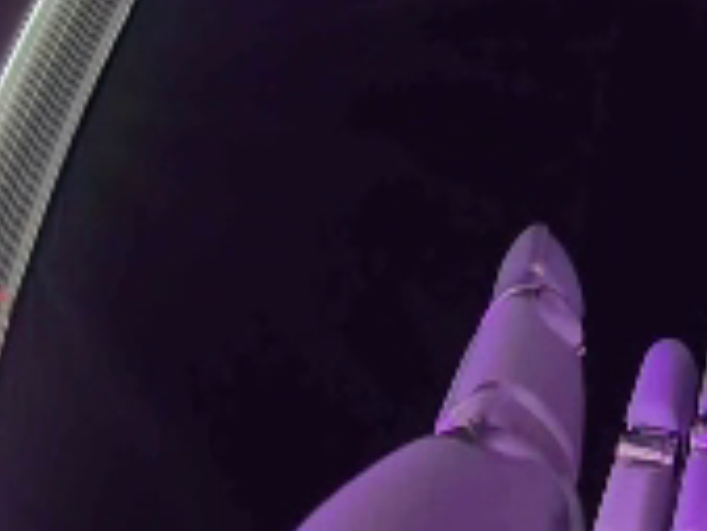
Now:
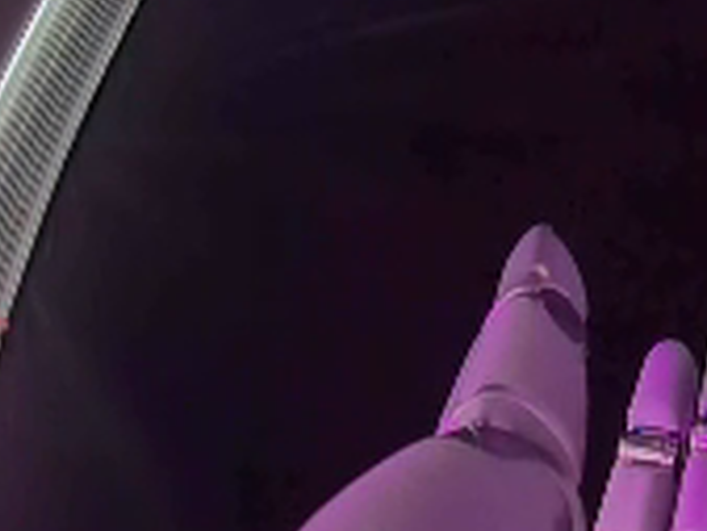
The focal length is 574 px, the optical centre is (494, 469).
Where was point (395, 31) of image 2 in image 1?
[403, 9]
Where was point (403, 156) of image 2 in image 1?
[412, 133]
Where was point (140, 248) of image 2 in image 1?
[149, 224]
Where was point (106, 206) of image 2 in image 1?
[115, 183]
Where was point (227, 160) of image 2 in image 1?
[237, 137]
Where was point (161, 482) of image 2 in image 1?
[173, 455]
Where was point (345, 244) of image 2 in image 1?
[355, 219]
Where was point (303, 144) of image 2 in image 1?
[312, 120]
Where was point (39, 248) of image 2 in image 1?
[47, 226]
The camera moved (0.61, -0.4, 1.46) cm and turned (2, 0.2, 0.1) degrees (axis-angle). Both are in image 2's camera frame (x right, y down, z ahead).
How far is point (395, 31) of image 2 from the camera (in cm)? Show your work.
Same point in image 1: (403, 9)
Lens distortion: too large to triangulate
Depth by eye ≈ 71.0 cm
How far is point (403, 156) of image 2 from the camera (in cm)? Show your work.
Same point in image 1: (412, 133)
Lens distortion: too large to triangulate
Depth by eye ≈ 64.6 cm
